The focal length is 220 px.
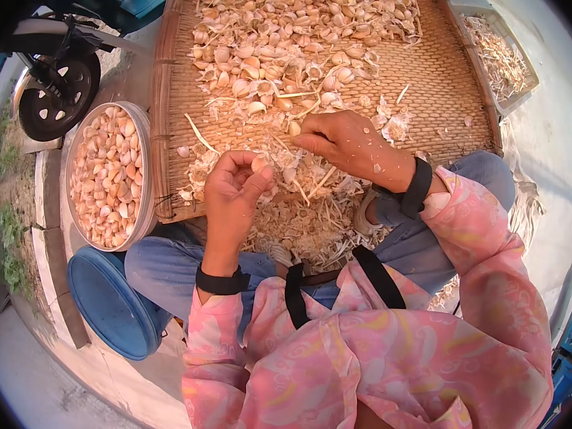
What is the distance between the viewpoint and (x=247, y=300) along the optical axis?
367 mm

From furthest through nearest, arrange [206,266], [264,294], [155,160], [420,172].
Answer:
[264,294] → [155,160] → [206,266] → [420,172]

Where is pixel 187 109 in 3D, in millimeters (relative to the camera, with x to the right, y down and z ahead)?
(-167, -178, 313)

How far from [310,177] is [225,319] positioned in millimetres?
238

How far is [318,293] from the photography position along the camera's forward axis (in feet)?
1.116

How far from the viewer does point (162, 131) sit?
287mm

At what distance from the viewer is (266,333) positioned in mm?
329

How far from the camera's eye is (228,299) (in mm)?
252

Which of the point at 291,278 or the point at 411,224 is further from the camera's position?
the point at 291,278

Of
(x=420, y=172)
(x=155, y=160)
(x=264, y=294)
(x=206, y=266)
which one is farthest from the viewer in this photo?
(x=264, y=294)

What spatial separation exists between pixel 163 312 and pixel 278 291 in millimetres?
309

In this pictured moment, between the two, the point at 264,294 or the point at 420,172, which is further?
the point at 264,294

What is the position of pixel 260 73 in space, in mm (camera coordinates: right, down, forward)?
(-44, -242, 318)

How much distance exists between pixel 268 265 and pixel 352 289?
0.876ft

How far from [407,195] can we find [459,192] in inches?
2.87

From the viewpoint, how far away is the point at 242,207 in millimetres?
227

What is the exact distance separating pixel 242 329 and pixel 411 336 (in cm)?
30.1

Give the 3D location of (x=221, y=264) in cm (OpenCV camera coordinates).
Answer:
(-7.3, 5.5, 23.5)

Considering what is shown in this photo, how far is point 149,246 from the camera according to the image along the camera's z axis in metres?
0.359

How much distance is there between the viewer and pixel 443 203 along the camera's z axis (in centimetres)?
19.7

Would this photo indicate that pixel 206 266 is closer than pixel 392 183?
No

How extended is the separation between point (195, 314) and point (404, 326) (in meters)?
0.252

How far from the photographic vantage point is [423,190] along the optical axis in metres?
0.203
